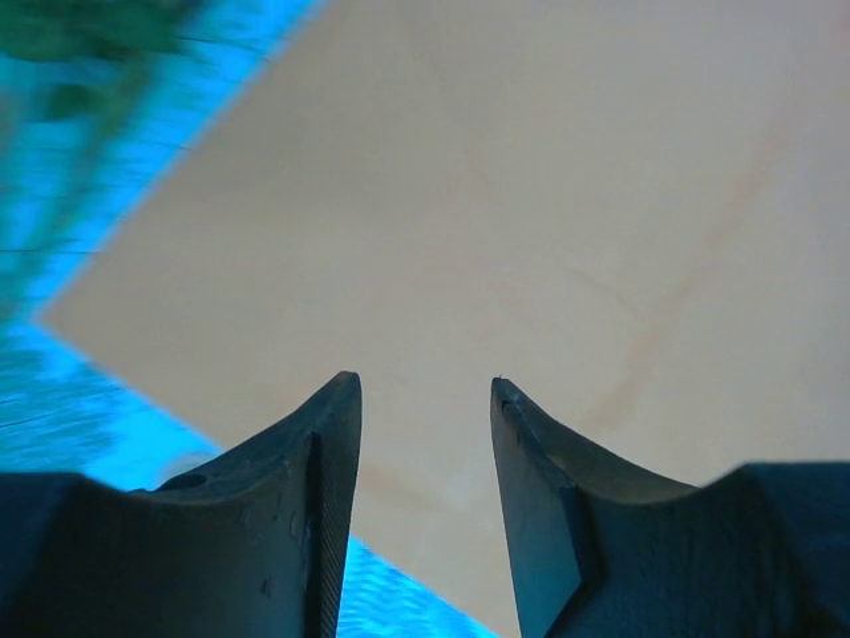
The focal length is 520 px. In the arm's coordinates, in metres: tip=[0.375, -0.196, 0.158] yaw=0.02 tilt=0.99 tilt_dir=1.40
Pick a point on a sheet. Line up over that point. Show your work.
Sheet: at (531, 200)
Going straight down, the gripper lands at: (424, 385)
Gap right in the picture ≈ 0.106 m
Gap up in the picture ≈ 0.108 m
Picture right, in the arm's axes = (cos(yaw), sin(yaw)) = (cos(0.02), sin(0.02)) = (1.000, 0.020)
Picture up, in the arm's axes = (-sin(yaw), cos(yaw)) = (-0.020, 1.000)
Move = gap right × picture right + gap up × picture up = 0.106 × (1.000, 0.020) + 0.108 × (-0.020, 1.000) = (0.104, 0.110) m
New position = tip + move = (0.375, -0.196) + (0.104, 0.110) = (0.479, -0.086) m
Distance to move = √(0.104² + 0.110²) = 0.151 m
Already lined up (within 0.02 m)? 0.151 ≥ 0.02, so no
